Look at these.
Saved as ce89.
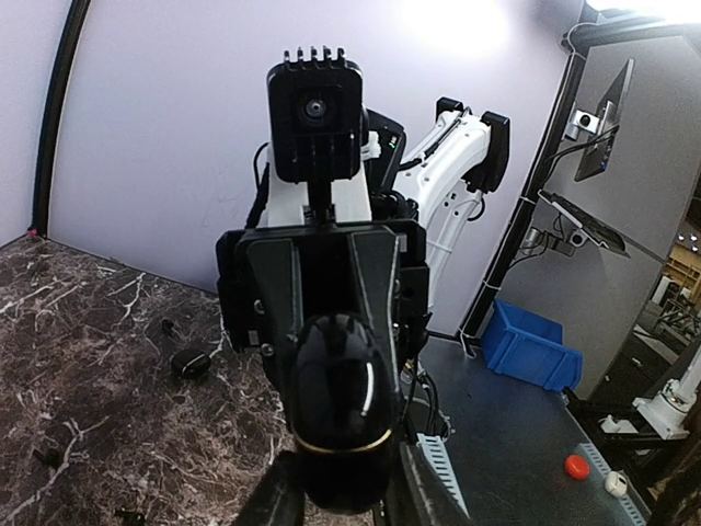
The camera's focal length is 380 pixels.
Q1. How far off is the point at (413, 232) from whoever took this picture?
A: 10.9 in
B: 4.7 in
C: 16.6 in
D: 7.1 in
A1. D

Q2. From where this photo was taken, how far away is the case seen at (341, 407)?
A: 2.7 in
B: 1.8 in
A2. A

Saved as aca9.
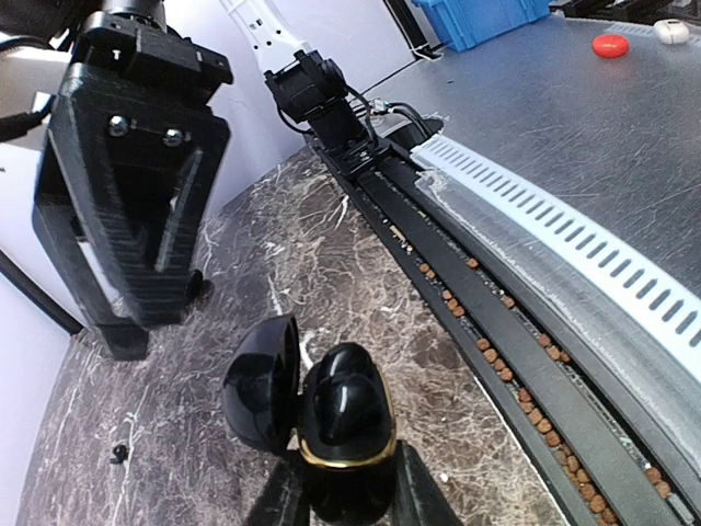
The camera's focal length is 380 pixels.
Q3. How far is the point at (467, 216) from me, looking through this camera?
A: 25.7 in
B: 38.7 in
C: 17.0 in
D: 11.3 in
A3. D

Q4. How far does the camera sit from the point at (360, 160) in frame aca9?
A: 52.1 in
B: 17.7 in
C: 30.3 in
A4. B

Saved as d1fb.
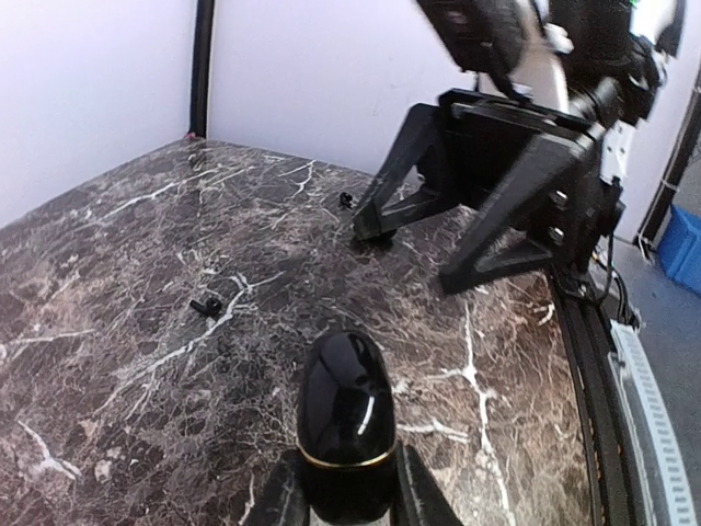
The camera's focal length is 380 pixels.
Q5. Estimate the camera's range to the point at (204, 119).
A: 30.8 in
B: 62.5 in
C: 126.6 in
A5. A

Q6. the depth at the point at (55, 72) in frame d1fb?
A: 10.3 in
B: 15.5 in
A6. B

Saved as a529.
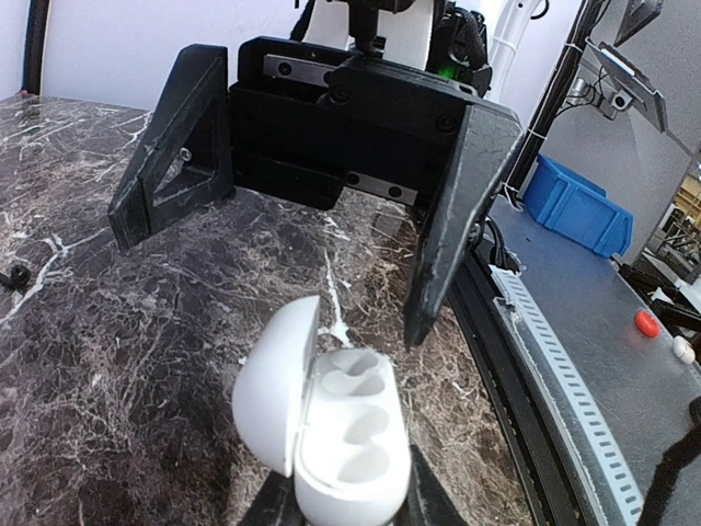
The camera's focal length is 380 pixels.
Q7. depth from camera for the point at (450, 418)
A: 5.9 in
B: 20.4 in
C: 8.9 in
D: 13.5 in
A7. C

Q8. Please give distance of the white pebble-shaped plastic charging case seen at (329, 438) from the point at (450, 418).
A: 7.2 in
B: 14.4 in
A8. A

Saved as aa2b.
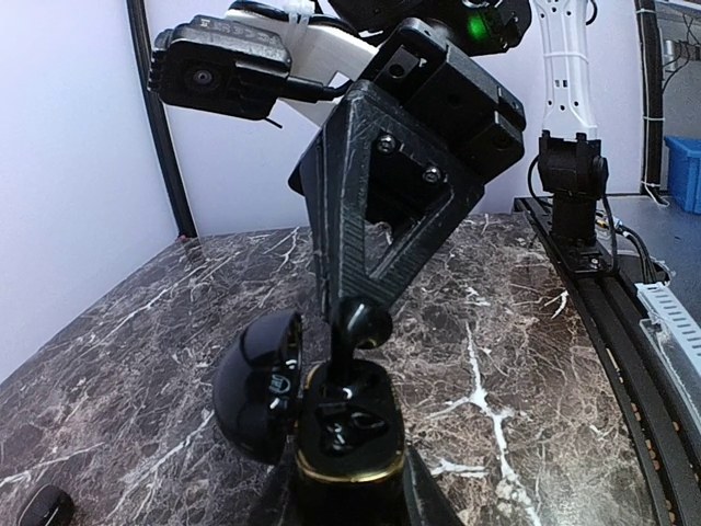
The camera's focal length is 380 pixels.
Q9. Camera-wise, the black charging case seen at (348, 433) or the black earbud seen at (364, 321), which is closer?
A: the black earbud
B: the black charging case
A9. B

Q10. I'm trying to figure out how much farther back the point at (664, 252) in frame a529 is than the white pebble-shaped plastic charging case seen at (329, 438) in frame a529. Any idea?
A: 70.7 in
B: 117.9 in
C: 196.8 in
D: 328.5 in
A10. C

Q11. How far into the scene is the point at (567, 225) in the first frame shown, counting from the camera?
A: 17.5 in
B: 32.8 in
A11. B

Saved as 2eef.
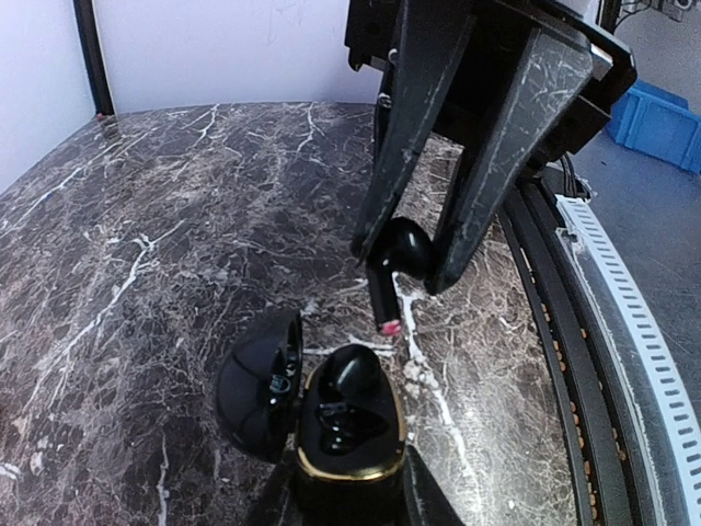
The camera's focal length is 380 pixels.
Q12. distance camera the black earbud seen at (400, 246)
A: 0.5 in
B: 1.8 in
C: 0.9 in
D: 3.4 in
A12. D

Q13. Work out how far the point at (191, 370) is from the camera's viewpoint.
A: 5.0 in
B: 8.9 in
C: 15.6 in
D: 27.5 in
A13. B

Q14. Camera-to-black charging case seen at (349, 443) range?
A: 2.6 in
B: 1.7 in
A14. A

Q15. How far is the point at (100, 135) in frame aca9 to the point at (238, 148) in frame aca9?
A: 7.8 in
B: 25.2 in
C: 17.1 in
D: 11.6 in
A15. B

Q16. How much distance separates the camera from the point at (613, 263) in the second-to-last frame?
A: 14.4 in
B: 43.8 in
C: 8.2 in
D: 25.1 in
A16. A

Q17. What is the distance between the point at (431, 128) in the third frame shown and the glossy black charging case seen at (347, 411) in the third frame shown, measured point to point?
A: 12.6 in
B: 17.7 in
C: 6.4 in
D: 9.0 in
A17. C

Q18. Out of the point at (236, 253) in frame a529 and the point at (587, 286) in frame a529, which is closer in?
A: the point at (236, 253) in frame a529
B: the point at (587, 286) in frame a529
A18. A

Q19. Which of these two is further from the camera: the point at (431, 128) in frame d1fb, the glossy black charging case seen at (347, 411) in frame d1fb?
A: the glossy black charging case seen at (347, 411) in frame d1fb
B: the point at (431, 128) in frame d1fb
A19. B

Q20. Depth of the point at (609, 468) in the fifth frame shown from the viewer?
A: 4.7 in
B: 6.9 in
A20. B

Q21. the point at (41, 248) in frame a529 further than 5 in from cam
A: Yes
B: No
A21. A

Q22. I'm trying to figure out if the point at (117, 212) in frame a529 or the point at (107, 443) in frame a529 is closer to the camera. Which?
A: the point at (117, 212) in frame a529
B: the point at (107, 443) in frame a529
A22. A

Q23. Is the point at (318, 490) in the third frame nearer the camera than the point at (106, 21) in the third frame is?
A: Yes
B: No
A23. A

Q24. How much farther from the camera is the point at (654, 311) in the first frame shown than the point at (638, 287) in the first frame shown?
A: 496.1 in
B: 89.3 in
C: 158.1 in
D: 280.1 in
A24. C

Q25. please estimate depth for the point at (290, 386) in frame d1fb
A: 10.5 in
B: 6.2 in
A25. A

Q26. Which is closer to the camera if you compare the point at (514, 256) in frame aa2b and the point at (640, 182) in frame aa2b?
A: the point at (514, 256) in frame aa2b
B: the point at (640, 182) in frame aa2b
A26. A

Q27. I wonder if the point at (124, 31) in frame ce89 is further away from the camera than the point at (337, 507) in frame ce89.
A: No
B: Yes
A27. B

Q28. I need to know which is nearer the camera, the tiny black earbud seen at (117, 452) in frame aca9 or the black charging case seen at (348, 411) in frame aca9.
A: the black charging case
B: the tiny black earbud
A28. A

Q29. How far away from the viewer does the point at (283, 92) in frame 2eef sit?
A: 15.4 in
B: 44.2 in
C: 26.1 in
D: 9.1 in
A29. C

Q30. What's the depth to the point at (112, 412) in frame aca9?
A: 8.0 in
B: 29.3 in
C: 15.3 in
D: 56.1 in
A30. C

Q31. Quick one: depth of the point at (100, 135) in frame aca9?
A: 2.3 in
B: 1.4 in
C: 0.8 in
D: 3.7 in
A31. D

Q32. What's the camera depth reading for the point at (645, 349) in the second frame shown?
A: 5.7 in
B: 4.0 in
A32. A

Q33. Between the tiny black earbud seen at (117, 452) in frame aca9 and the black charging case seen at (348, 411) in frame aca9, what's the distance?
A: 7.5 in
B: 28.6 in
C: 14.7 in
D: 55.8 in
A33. C

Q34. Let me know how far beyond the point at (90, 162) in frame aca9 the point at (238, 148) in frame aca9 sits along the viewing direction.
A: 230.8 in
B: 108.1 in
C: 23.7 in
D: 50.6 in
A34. C

